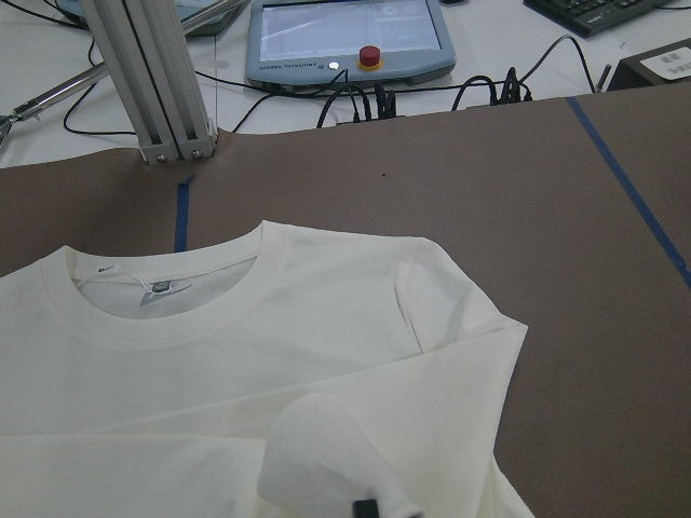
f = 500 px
[request] What's the range from the camera to the spot at pixel <626, 464>?
a: 16 centimetres
b: 31 centimetres
[reply] b
[request] Which one's nearer, the spot at pixel <219, 275> or the spot at pixel <641, 106>?
a: the spot at pixel <219, 275>
b: the spot at pixel <641, 106>
[reply] a
[request] Tell me how far into the scene the spot at pixel <544, 215> sits, measured from the camera.
a: 76 centimetres
b: 14 centimetres
c: 44 centimetres
d: 25 centimetres
[reply] c
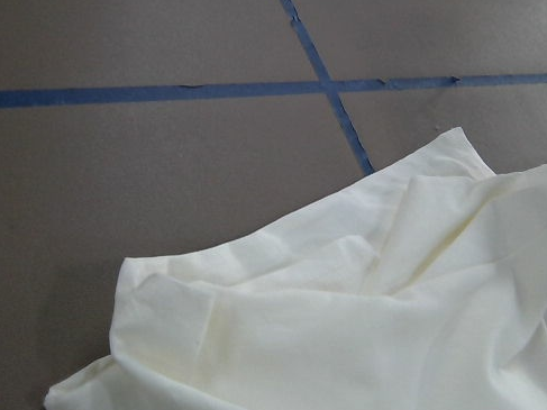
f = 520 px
[request] What's the range from the camera to the spot at pixel <154, 81>?
a: 54 centimetres
b: 29 centimetres
[reply] b
[request] Which one's nearer, the spot at pixel <390, 324> or the spot at pixel <0, 304>?
a: the spot at pixel <0, 304>
b: the spot at pixel <390, 324>
[reply] a
[request] Tell me how far into the scene the spot at pixel <326, 110> sits, measured from the camera.
a: 34 centimetres
b: 17 centimetres
[reply] a
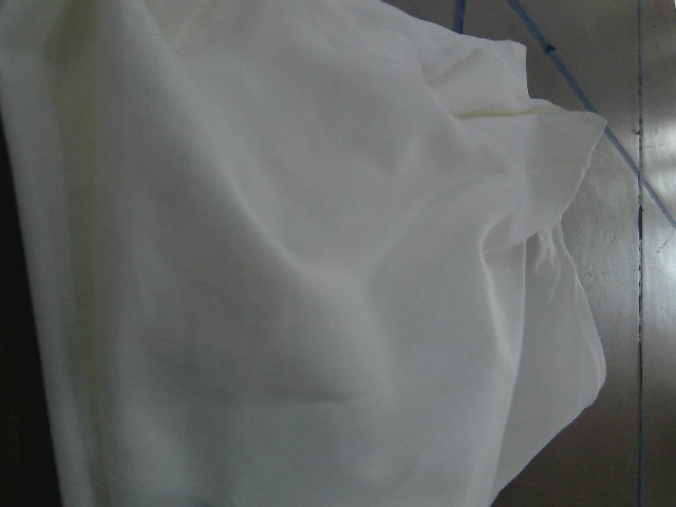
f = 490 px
[request] What's the range from the camera to the spot at pixel <24, 485>?
a: 12 centimetres
b: 17 centimetres
[reply] a
[request] Which one's nearer, the spot at pixel <461, 89> or the spot at pixel <641, 393>?
a: the spot at pixel <461, 89>
b: the spot at pixel <641, 393>
[reply] a
[request] Tell me how far into the scene the spot at pixel <551, 381> sits, measured from the camera.
a: 20 centimetres
b: 50 centimetres
c: 13 centimetres
d: 32 centimetres
[reply] d
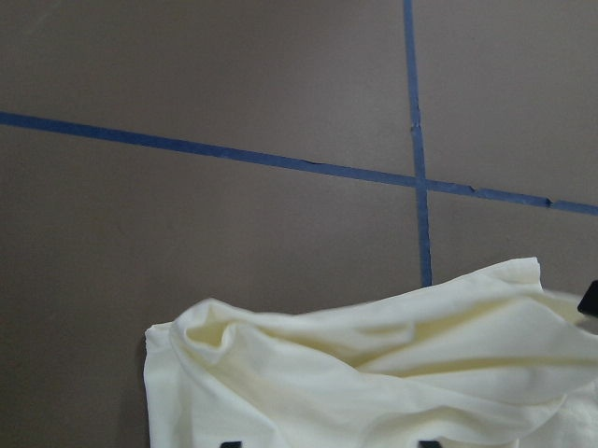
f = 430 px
[request] What's the range from the camera to the spot at pixel <449, 90>?
a: 136 centimetres
b: 76 centimetres
c: 42 centimetres
[reply] c
[request] Which one's nearer, the spot at pixel <63, 81> or the spot at pixel <76, 371>?
a: the spot at pixel <76, 371>
b: the spot at pixel <63, 81>
[reply] a
[request] Tell me how far into the scene the spot at pixel <186, 335> sits, measured from the camera.
a: 27 centimetres
b: 9 centimetres
c: 5 centimetres
d: 16 centimetres
[reply] a
